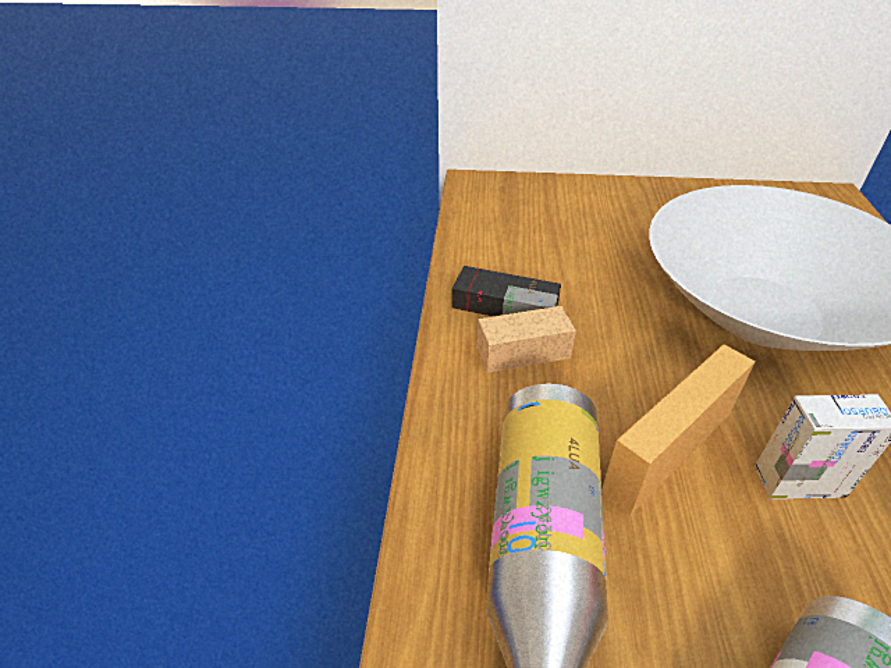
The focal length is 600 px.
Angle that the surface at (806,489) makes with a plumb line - 0 degrees
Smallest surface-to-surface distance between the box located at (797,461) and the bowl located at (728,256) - 5.5 centimeters
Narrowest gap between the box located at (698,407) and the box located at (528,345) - 10.2 centimeters
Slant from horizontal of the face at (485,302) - 89 degrees
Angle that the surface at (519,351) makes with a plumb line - 0 degrees
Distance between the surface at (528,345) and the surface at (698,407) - 14.8 centimeters
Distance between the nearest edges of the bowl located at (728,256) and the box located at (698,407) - 2.3 centimeters
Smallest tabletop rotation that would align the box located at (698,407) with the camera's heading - 48 degrees
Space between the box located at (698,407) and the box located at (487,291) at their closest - 14.0 centimeters
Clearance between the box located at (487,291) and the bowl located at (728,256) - 8.8 centimeters
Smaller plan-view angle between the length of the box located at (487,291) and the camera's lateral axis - 18 degrees
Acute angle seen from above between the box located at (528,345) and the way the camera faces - 77 degrees
